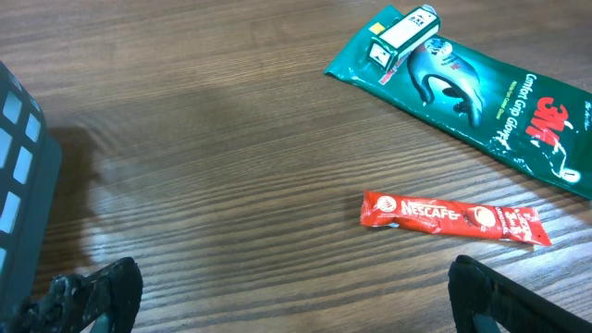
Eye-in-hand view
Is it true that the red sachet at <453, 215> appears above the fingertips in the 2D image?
yes
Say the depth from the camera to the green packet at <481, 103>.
30.4 cm
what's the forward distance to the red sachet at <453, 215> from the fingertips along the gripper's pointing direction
13.5 cm
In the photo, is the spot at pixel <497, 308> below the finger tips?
yes
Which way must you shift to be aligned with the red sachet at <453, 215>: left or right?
right
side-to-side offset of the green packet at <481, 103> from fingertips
right by 18.8 cm
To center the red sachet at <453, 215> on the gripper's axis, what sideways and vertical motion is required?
right by 13.0 cm; down by 7.2 cm
